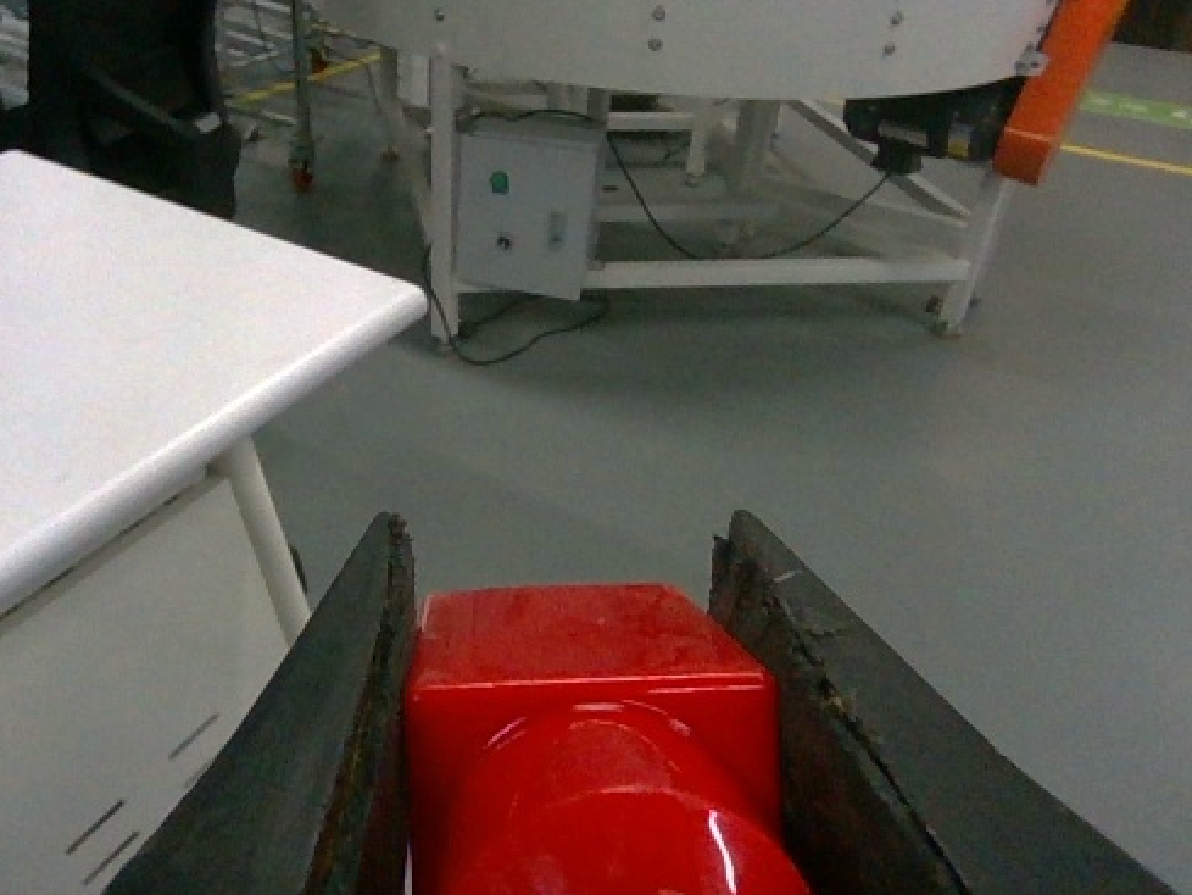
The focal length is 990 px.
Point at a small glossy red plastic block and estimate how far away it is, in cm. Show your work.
Position in the image: (508, 657)
Edges: (410, 756), (776, 739)
Apparent size = √((776 - 410)² + (756 - 739)²) = 366 px
Actual size ≈ 3.0 cm
Distance = focal length × actual size / apparent size = 990 × 3.0 / 366 = 8.1 cm
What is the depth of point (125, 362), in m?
0.624
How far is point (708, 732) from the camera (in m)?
0.081
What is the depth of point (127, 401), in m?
0.585
